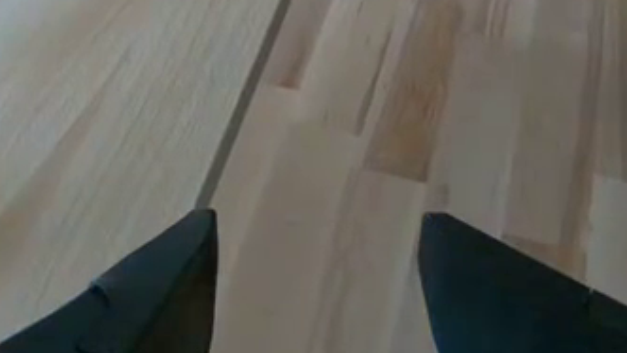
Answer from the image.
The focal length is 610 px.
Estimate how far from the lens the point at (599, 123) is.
37.0 centimetres

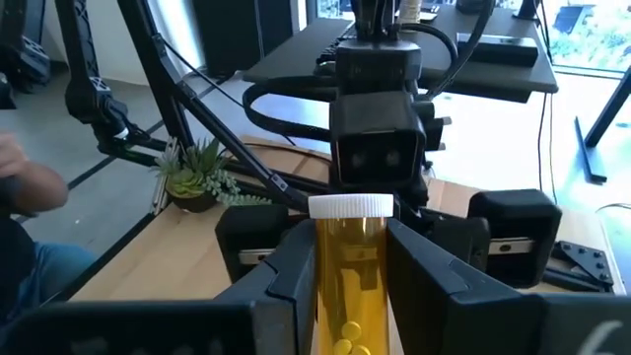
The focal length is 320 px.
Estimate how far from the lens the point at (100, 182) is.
201.8 centimetres

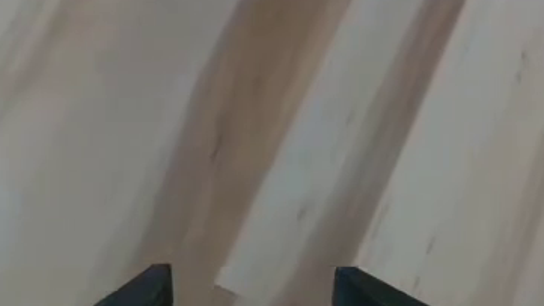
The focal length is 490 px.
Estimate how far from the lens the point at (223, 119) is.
20.4 centimetres

